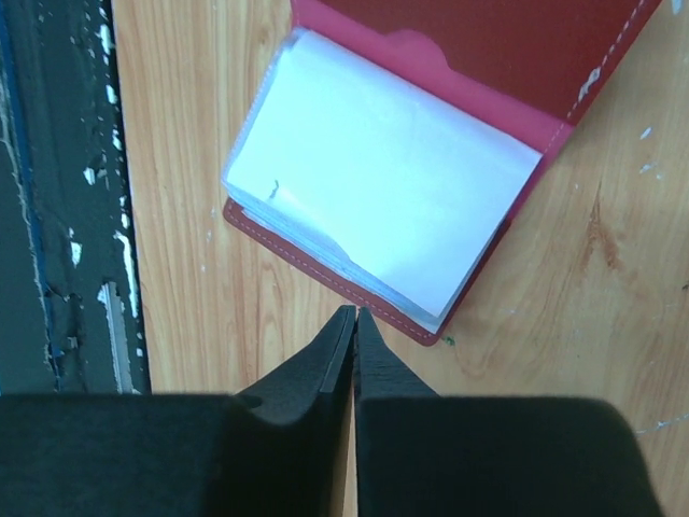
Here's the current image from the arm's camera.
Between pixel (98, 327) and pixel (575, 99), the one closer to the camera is pixel (575, 99).
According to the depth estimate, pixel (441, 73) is 13.9 cm from the camera.
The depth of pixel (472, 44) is 12.9 cm.
